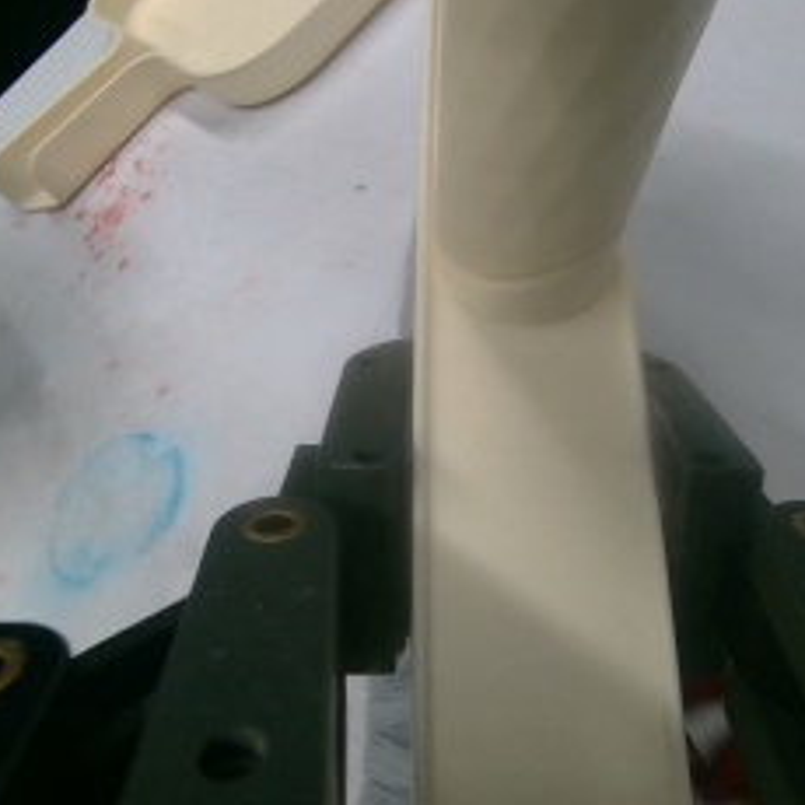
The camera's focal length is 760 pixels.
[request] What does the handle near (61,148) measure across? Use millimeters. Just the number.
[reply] 29
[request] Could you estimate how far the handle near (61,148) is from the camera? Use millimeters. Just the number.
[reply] 299
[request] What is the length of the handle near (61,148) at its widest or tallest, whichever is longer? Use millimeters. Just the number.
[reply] 84
